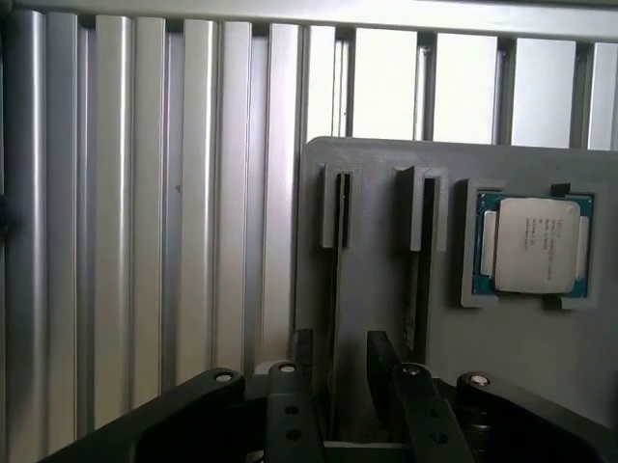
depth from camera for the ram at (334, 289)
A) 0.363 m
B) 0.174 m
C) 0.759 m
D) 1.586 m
B

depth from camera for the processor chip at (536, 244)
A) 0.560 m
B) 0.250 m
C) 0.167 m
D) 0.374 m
C

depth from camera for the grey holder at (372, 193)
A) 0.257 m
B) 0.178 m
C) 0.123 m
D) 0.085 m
B

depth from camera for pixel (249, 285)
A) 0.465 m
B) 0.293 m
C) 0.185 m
C

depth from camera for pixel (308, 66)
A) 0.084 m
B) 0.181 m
B

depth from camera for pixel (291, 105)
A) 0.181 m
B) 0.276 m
A

